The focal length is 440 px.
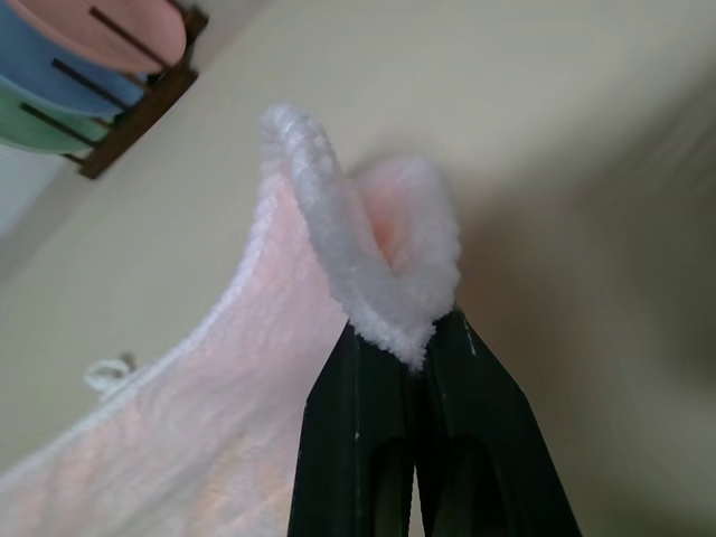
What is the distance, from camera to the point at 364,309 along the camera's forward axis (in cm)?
6.9

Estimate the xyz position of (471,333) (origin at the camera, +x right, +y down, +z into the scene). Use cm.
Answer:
(1.9, 1.0, 6.9)

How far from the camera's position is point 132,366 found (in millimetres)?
252

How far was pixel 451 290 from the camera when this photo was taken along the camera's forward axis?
7.6cm

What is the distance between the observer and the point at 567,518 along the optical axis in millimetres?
52

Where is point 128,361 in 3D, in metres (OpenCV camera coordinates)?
(-0.131, 0.055, 0.258)

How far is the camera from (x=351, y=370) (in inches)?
2.52

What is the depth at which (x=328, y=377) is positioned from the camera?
66 mm

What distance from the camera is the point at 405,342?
0.219ft

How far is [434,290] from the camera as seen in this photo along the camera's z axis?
74 millimetres

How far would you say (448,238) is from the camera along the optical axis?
8.8cm

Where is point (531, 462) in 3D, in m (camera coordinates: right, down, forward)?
(0.024, 0.026, 0.057)

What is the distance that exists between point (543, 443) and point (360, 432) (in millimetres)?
25
